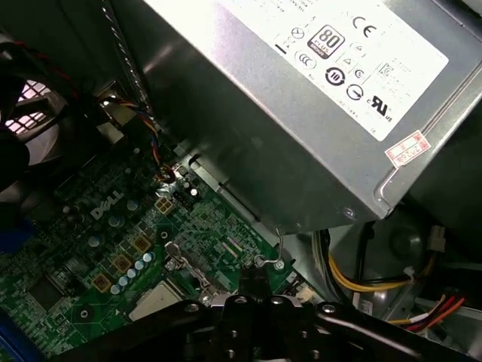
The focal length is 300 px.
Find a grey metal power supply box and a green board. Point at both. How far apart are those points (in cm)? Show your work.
Grey metal power supply box: at (321, 103), depth ≈ 9.6 cm
Green board: at (218, 243), depth ≈ 22.4 cm
Gap across the image ≈ 8.1 cm
Depth gap = 22.4 - 9.6 = 12.8 cm
Straight-line distance = √(gap across the image² + depth gap²) = √(8.1² + 12.8²) = 15.1 cm
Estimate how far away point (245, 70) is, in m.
0.10
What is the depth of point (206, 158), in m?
0.22
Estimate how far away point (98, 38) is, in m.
0.16
